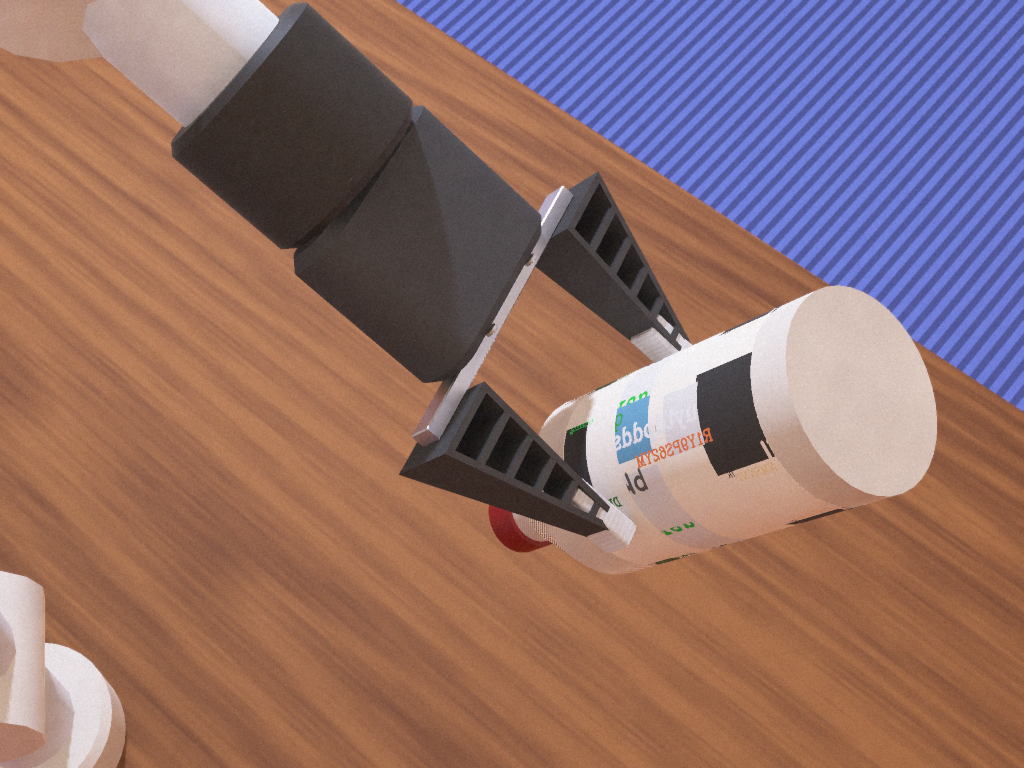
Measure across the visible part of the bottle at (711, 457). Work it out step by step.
Actual size ≈ 6.7 cm
Edges: (680, 351), (737, 541)
Size in the image = √((737 - 680)² + (541 - 351)²) = 198 px
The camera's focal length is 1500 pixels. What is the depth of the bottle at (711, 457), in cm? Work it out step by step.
Distance = focal length × actual size / size in the image = 1500 × 6.7 / 198 = 50.8 cm
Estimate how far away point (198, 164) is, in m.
0.465
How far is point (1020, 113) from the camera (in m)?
1.941
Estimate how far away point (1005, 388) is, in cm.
174.6
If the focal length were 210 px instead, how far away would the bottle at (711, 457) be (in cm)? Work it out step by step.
Distance = focal length × actual size / size in the image = 210 × 6.7 / 198 = 7.1 cm
